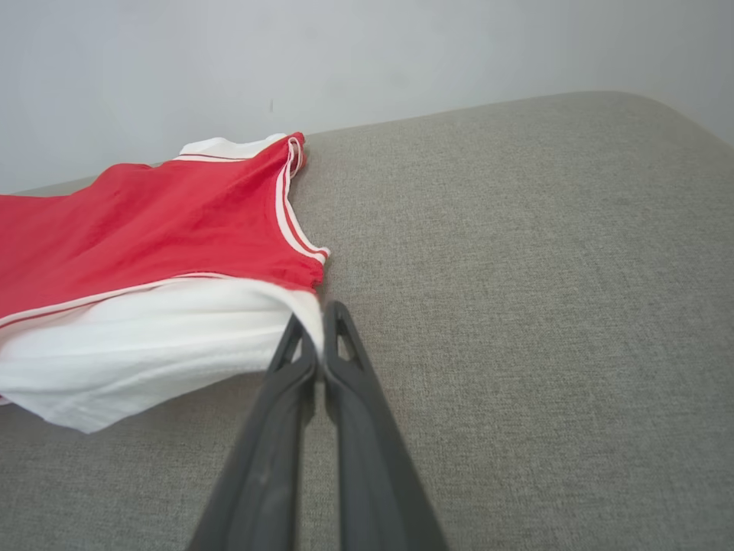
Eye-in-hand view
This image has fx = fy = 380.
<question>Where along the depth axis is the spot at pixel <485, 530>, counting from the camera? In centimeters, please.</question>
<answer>about 13.9 cm</answer>
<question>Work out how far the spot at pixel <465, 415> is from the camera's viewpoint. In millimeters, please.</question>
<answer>about 166 mm</answer>
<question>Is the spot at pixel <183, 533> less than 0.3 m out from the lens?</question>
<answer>yes</answer>
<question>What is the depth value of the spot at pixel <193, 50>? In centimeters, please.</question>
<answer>about 52.2 cm</answer>
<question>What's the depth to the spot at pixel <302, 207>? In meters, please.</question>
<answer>about 0.289 m</answer>
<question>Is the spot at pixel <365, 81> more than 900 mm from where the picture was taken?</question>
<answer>no</answer>
